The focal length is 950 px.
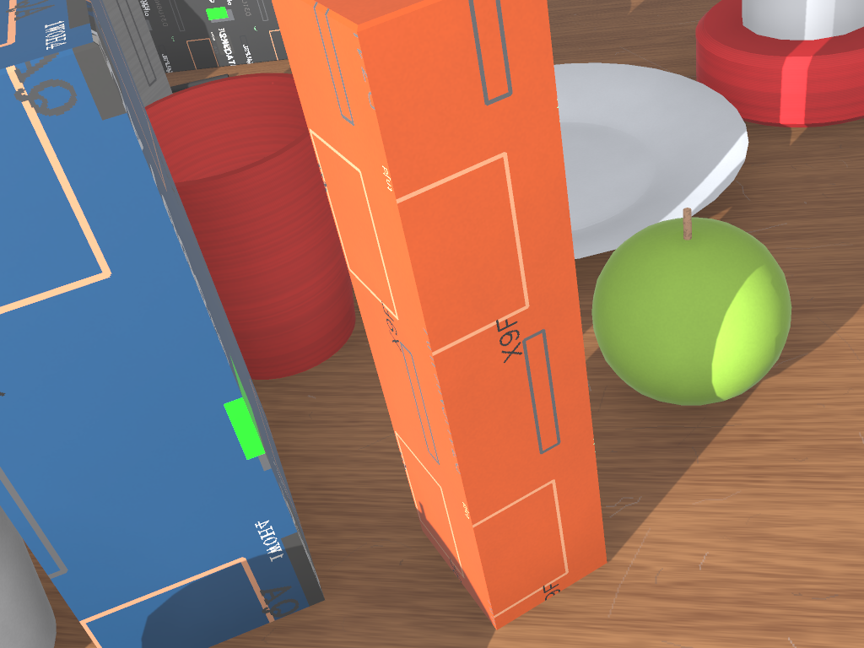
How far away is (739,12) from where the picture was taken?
47.5cm

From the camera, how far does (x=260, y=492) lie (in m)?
0.250

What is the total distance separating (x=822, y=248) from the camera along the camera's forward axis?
1.219 feet

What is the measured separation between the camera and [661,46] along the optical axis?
0.543 m

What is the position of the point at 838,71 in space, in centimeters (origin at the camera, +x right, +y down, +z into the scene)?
(18.0, -11.2, 42.2)

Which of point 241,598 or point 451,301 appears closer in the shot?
point 451,301

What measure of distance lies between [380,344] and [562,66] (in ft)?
1.020

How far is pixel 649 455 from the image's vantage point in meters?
0.304

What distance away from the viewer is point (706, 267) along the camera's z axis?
0.932 feet

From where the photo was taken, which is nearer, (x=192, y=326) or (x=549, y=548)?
(x=192, y=326)

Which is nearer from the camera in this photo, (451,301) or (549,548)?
(451,301)

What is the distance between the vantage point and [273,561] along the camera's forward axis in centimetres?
26.6

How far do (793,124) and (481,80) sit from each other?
1.030ft

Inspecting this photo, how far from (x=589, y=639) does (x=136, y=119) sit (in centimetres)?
17.5

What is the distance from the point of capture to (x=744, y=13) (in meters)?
0.457

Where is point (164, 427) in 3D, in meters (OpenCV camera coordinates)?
(-0.064, 0.025, 0.229)

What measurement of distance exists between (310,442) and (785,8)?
291 mm
